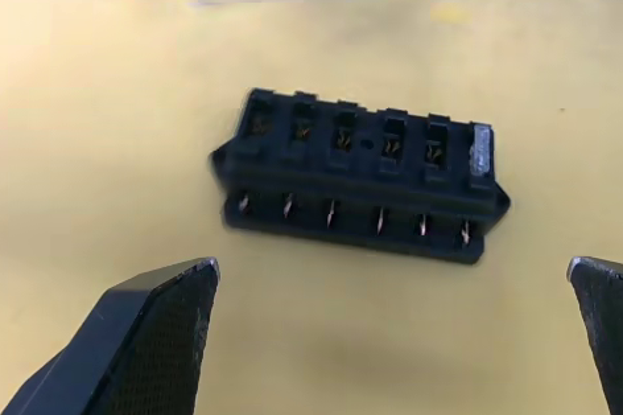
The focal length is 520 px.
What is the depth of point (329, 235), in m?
0.173
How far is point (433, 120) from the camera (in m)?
0.173
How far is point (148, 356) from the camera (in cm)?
6.9
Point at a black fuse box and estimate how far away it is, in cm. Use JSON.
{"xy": [396, 181], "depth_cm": 16.2}
